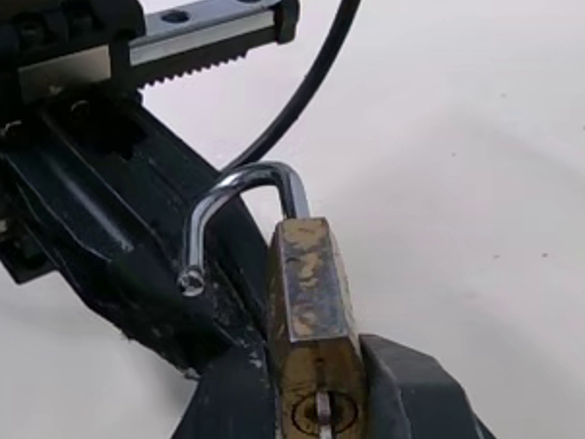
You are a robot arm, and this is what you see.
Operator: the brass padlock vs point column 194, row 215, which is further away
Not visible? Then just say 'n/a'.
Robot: Looks like point column 194, row 215.
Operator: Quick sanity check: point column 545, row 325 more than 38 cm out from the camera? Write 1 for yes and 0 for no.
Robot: 0
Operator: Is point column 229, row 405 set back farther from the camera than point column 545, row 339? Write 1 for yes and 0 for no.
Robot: 0
